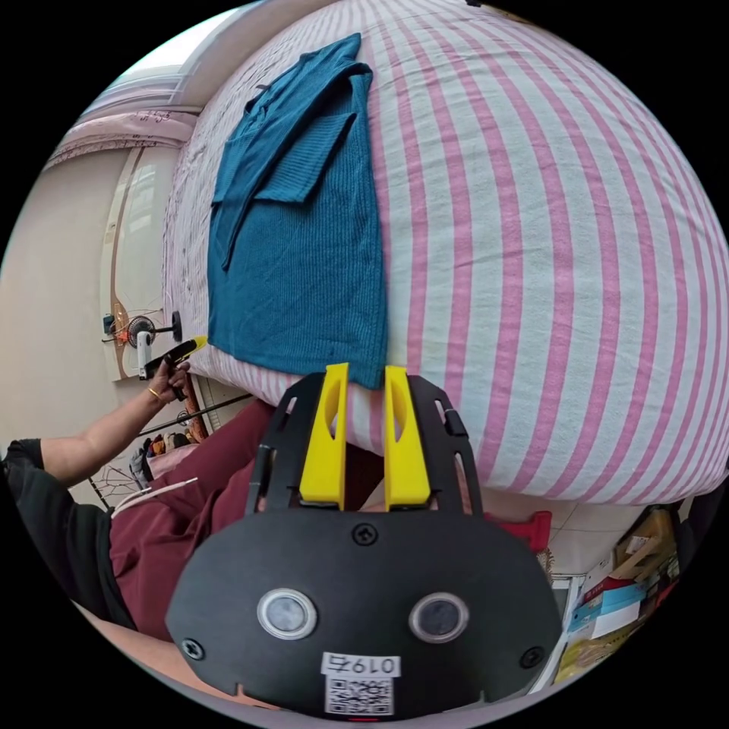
Prompt: Give an estimate of the distance between the point at <368, 420> and the point at <386, 320>. Answer in cm.
Response: 11.1 cm

Prompt: Estimate how far from the lens the point at <310, 332> is. Answer in cm.
Response: 26.5 cm

Prompt: The point at <328, 273> is how far from the camera? Answer in cm.
Response: 23.1 cm

Prompt: Give the depth of the point at <368, 420> relative to the camera. Answer in cm.
Response: 23.6 cm

Prompt: Say which is nearer to the lens: the point at <338, 359> or the point at <417, 337>.
Response: the point at <417, 337>

Prompt: Please tell me the depth of the point at <241, 292> as seen from the camera. Answer in cm.
Response: 35.6 cm

Prompt: Looking at this photo, what's the depth of the point at <386, 320>? Answer in cm.
Response: 20.2 cm

